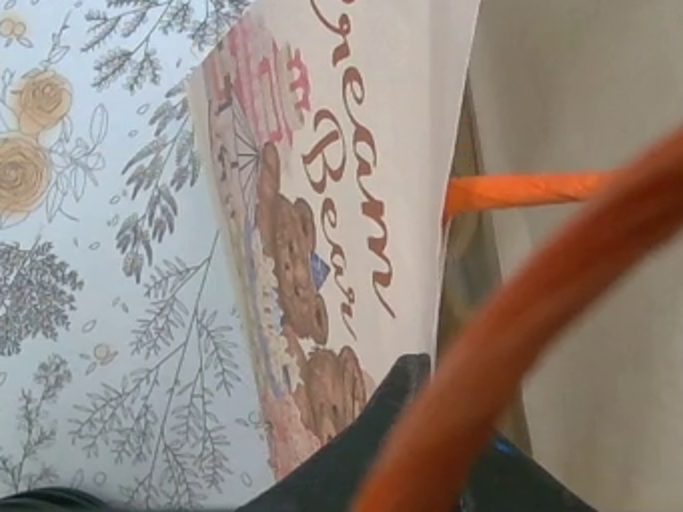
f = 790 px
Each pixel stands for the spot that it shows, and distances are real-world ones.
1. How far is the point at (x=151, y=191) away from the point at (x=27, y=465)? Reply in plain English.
~5.9 in
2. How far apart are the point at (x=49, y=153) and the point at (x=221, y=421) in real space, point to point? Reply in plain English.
About 6.3 in.
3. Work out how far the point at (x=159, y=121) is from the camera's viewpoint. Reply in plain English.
Somewhere near 16.1 in.
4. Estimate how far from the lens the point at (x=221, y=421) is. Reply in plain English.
Close to 15.5 in.
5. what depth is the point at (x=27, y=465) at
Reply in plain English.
It's roughly 15.9 in from the lens.
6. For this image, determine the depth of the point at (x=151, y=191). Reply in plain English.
Depth: 16.0 in.
